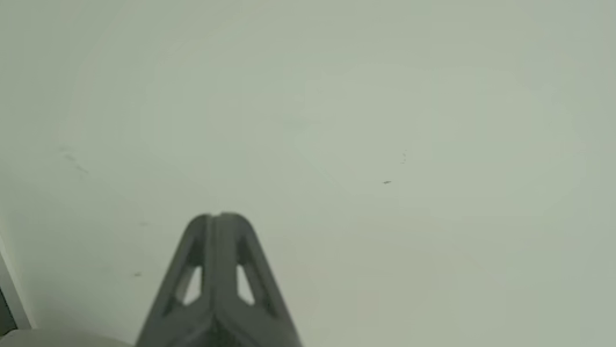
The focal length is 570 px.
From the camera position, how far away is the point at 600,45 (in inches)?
21.20

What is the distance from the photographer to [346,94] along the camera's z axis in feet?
1.986

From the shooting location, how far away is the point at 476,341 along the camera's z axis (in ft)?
2.399

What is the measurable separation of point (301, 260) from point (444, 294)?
0.175 metres

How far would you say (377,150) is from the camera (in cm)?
62.1

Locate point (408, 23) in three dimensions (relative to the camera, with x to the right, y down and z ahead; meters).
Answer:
(0.093, -0.140, 0.557)

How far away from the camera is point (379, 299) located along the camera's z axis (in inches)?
27.69

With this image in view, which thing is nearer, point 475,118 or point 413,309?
point 475,118

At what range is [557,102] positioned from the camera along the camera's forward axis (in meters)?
0.567

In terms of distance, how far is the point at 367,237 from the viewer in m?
0.666

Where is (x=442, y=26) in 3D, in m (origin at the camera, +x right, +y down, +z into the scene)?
(0.122, -0.136, 0.551)

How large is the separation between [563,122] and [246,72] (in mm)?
314

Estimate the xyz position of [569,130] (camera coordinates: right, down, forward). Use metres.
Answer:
(0.247, -0.040, 0.581)

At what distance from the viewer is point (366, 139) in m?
0.617

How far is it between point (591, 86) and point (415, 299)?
301 millimetres

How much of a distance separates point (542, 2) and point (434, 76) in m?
0.107

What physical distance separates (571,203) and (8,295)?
0.709 m

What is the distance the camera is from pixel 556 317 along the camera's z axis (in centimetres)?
70.0

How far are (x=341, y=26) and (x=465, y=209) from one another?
0.239 m
